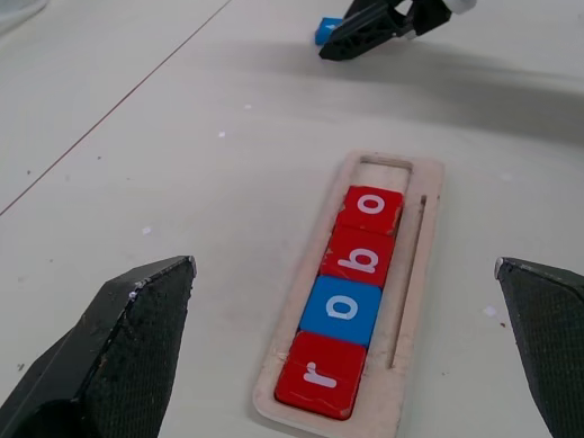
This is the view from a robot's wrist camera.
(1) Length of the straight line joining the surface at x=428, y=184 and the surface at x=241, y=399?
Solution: 15.2 centimetres.
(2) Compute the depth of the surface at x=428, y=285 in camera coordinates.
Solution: 20.5 centimetres.
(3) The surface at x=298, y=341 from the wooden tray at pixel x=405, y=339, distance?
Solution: 4.6 centimetres.
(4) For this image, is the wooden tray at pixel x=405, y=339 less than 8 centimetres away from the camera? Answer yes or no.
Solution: No.
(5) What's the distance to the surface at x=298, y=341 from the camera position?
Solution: 18.5 centimetres.
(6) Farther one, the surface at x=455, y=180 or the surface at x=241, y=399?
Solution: The surface at x=455, y=180.
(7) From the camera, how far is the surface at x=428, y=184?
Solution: 24.7 centimetres.
